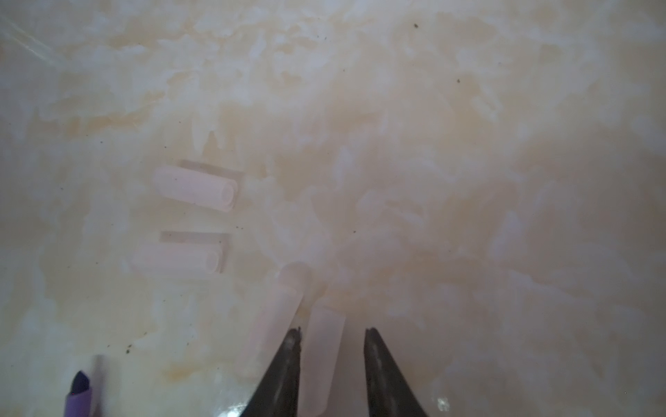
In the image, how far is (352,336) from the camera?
106 millimetres

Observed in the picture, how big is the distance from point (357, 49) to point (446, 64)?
0.162 ft

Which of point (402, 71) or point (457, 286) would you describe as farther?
point (402, 71)

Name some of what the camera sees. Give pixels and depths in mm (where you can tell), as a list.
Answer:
- desk (468, 145): 118 mm
- clear cap (323, 353)

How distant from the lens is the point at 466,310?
105 mm

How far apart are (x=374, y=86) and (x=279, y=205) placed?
3.11 inches

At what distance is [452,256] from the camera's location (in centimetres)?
10.9

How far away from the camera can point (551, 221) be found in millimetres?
109

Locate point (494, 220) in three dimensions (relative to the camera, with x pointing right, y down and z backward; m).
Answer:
(0.078, 0.005, -0.111)

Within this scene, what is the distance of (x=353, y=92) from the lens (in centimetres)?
12.7

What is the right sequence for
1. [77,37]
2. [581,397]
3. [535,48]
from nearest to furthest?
[581,397] → [535,48] → [77,37]

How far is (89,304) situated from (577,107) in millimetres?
263

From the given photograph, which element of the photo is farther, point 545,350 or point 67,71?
point 67,71

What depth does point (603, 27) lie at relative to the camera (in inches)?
4.92

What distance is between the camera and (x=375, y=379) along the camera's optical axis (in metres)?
0.072

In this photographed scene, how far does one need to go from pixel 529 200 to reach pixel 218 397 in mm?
168

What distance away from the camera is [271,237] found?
0.116 m

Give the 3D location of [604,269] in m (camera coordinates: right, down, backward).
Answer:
(0.123, 0.025, -0.104)
